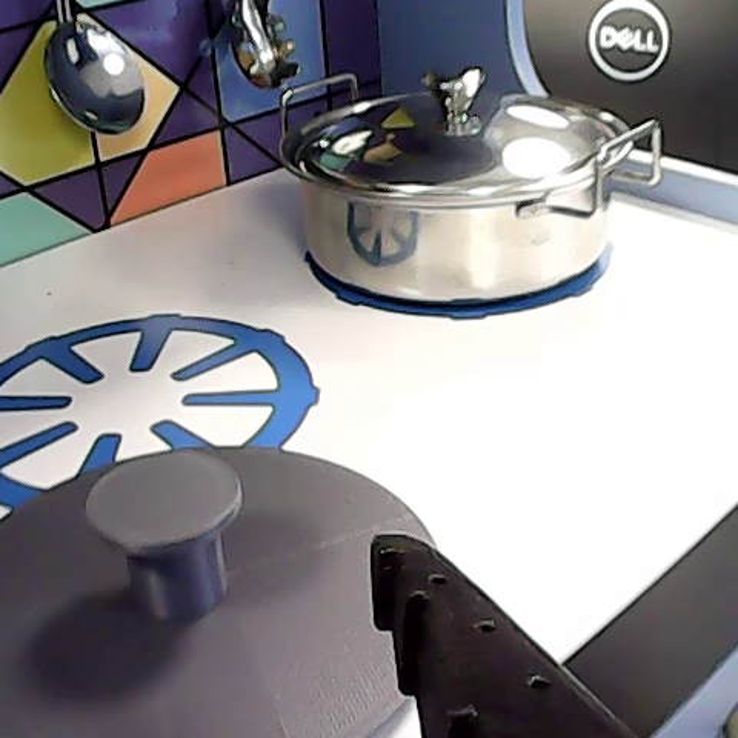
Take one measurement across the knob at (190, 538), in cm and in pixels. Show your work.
Real size ~ 2.9 cm
Edges: (137, 460), (225, 590)
Apparent size = sqrt((225 - 137)**2 + (590 - 460)**2) = 157 px
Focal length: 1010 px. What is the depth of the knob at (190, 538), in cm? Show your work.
Depth = focal length * real size / apparent size = 1010 * 2.9 / 157 = 18.7 cm
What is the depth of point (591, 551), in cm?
19.3
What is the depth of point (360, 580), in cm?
18.8
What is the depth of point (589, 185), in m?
0.284
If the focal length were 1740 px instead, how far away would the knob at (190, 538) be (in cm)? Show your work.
Depth = focal length * real size / apparent size = 1740 * 2.9 / 157 = 32.1 cm
